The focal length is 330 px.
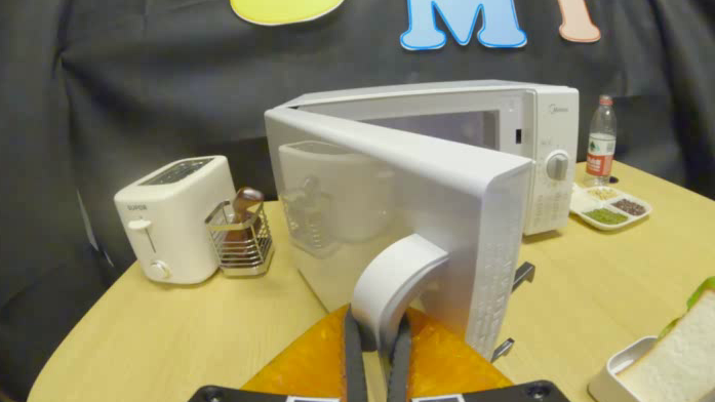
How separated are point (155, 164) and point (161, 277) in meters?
0.404

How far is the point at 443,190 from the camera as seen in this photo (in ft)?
0.372

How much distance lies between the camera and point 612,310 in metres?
0.308

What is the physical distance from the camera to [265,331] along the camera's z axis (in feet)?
1.285

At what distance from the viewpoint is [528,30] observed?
0.726 metres

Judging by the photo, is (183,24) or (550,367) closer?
(550,367)

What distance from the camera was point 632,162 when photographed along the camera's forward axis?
2.874 ft

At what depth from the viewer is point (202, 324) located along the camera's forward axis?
15.70 inches

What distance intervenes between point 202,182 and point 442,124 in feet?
1.310

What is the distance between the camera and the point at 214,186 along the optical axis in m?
0.550

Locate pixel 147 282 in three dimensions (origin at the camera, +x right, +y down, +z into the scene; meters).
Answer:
(-0.372, 0.178, 0.483)

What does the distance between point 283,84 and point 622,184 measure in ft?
2.949

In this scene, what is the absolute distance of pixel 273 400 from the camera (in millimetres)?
75

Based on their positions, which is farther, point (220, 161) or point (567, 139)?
point (220, 161)

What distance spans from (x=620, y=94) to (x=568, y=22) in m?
0.341

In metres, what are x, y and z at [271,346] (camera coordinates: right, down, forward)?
(-0.108, 0.209, 0.366)
